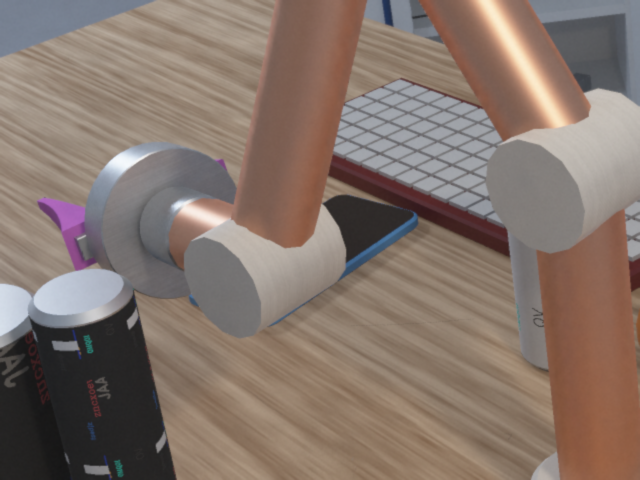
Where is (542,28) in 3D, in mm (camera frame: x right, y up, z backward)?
(95, 91, -742)

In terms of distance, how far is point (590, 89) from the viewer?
8.173 feet

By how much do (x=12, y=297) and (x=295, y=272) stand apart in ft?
0.614

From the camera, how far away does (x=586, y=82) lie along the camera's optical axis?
2.480 m

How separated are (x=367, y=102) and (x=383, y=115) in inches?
1.21

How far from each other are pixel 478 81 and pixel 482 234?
0.379m

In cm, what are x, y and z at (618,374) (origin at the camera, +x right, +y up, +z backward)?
(13.4, -6.0, -77.9)

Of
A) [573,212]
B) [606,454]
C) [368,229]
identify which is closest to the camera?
[573,212]

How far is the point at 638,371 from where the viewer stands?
96.3cm

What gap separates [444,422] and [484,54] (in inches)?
10.99

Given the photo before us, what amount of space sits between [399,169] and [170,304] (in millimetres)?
196

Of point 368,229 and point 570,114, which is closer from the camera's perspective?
point 570,114

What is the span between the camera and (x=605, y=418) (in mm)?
787

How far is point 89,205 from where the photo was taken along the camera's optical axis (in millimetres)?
920

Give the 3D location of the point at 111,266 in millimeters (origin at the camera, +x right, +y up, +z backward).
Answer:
(-109, -14, -910)

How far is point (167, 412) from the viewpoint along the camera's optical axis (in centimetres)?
99.8

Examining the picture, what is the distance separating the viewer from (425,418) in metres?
0.954

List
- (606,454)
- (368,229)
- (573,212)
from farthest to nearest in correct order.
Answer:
(368,229) > (606,454) > (573,212)

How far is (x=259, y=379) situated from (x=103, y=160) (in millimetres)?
370

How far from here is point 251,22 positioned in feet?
5.098

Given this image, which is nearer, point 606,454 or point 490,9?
point 490,9

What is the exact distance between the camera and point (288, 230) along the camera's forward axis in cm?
79.9
